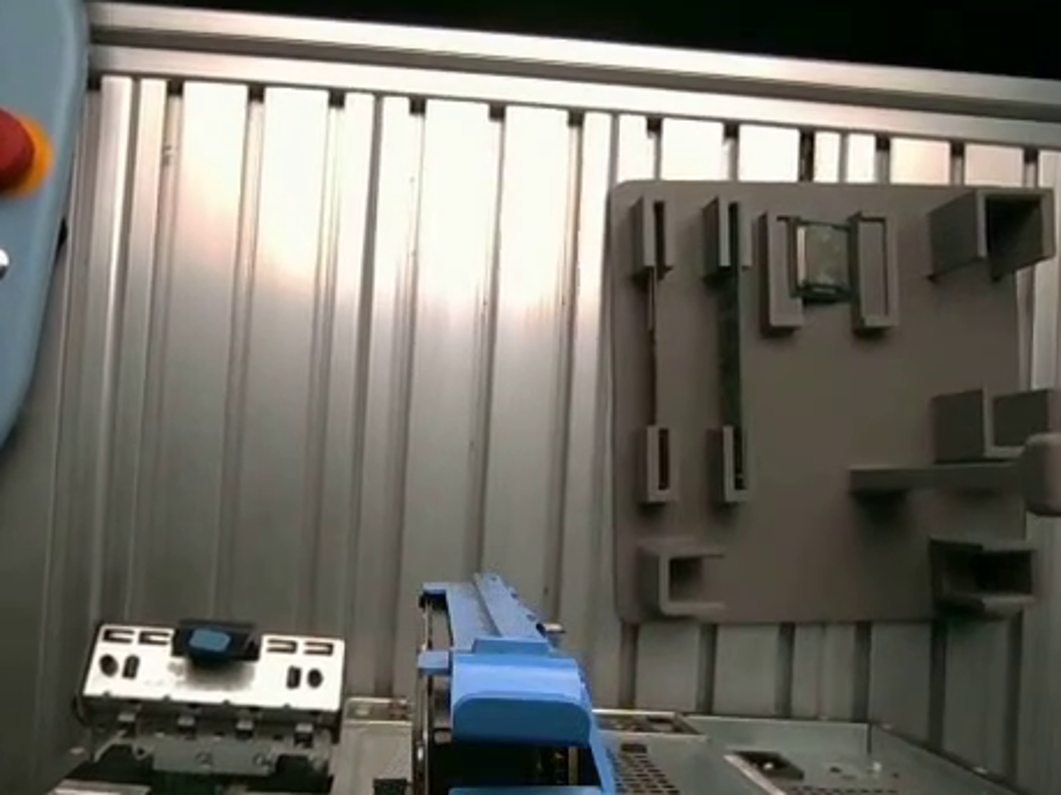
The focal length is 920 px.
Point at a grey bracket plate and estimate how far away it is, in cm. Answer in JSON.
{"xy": [738, 521], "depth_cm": 44.8}
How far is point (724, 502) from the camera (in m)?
0.428
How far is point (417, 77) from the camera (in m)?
0.455
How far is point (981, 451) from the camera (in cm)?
42.0
